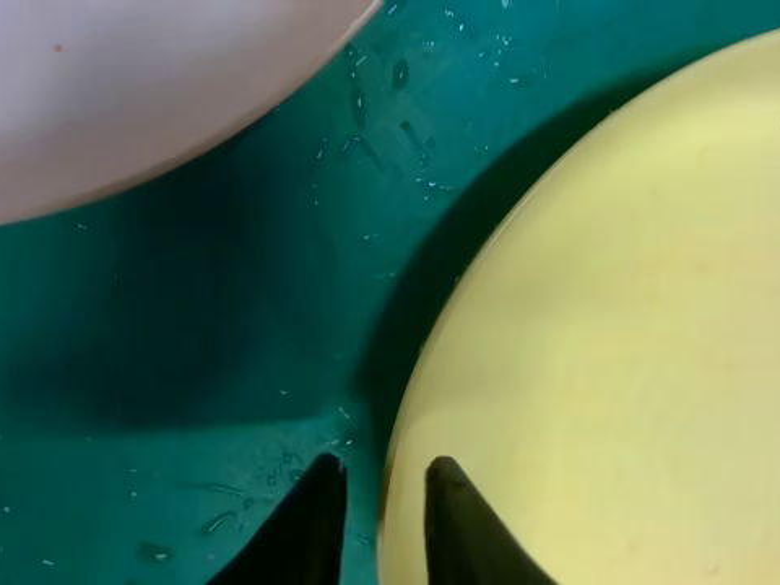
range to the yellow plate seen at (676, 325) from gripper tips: 7.8 cm
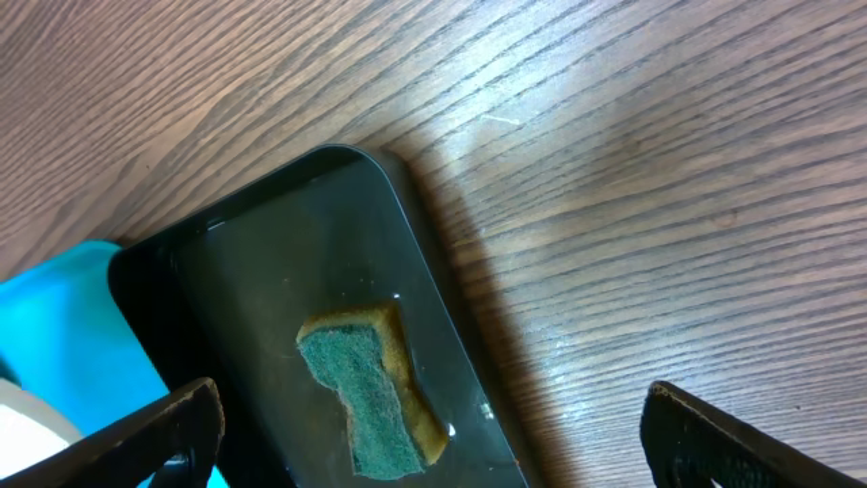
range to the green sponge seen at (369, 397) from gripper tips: 14.4 cm
